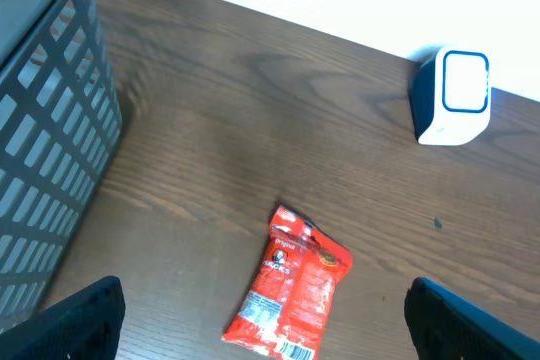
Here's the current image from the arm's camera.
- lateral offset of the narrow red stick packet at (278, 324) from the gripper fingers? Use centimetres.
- right by 1.8 cm
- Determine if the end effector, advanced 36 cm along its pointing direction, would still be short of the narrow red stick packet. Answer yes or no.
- no
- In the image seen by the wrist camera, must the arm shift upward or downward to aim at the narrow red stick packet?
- down
